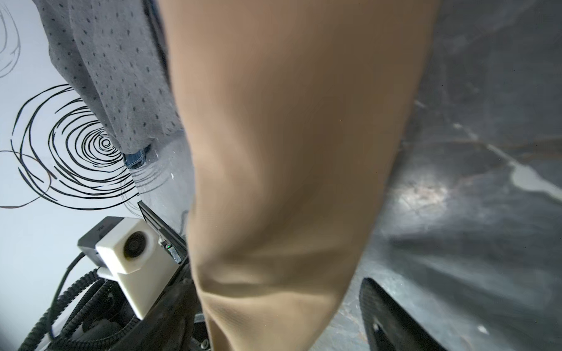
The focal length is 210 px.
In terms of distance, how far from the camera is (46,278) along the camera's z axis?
21.38 inches

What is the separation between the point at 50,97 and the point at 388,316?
76.6 centimetres

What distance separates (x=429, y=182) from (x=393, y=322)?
0.046m

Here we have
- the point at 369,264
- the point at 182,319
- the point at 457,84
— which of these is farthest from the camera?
the point at 369,264

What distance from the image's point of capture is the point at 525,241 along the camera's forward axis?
0.211 ft

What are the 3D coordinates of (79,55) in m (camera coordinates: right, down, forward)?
(-0.319, -0.177, 0.323)

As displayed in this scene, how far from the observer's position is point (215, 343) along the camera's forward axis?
103 mm

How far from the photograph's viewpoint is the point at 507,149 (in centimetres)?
6.0

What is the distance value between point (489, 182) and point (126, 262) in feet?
0.719

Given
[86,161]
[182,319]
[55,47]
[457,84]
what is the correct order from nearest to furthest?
[457,84]
[182,319]
[55,47]
[86,161]

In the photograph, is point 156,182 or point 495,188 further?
point 156,182

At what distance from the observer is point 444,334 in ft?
0.309

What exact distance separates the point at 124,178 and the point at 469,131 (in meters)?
0.778

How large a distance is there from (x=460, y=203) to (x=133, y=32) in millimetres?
216

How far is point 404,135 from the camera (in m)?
0.076

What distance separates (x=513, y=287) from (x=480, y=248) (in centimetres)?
1.4

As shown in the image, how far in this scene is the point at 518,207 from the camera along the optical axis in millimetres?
63

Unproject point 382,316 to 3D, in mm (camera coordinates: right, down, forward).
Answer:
(37, 48, 78)

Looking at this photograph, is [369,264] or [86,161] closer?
[369,264]

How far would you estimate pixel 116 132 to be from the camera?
0.273 meters

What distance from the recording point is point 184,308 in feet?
0.276

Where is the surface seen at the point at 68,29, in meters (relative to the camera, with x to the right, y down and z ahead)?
(-0.329, -0.211, 0.314)
